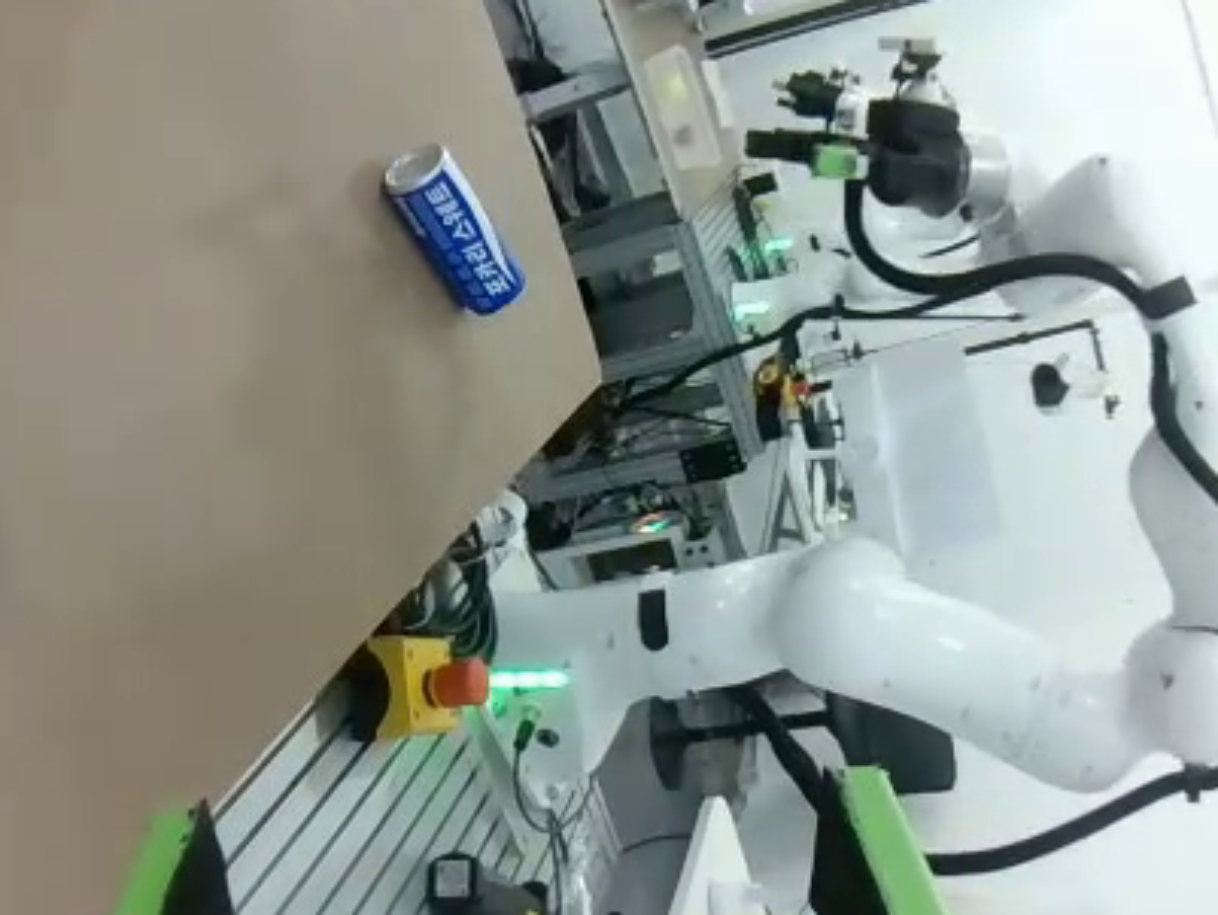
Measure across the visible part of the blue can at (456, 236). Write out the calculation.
Real span ≈ 13.3 cm
Opposite edges: (407, 156), (500, 306)
Span in pixels = √((500 - 407)² + (306 - 156)²) = 176 px
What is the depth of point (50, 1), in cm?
47.5
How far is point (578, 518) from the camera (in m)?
3.104
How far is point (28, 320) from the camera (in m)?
0.443
